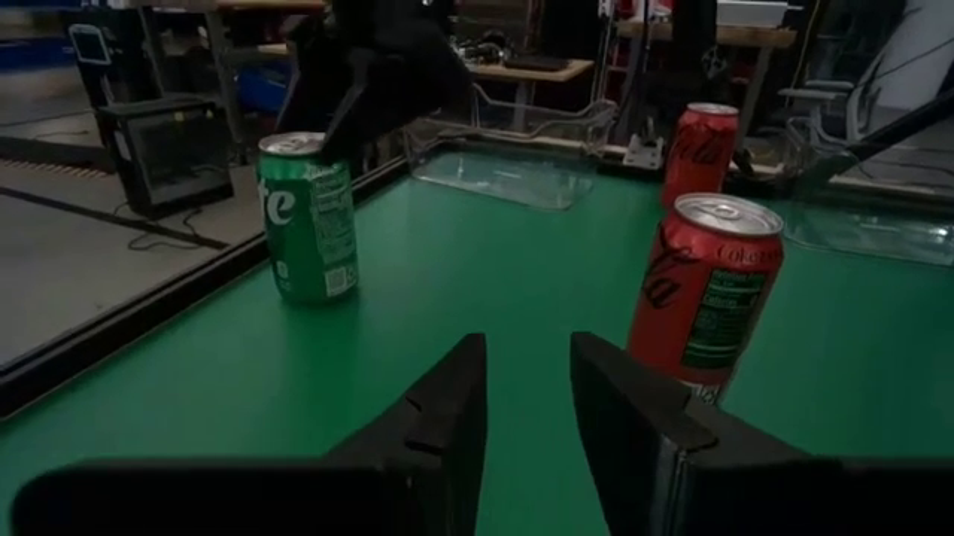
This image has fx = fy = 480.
Hand placement for shoving the red can seen at x=717, y=255 away from the gripper: right or left side of it, from the camera's view? -> Left.
Which vertical line of a 3x3 composition grid lies closer to the red can seen at x=717, y=255: right or left? -> Right.
Suppose the green can seen at x=303, y=185 stays put and the gripper edges right from the camera's view. Does the gap between them shrink? -> No.
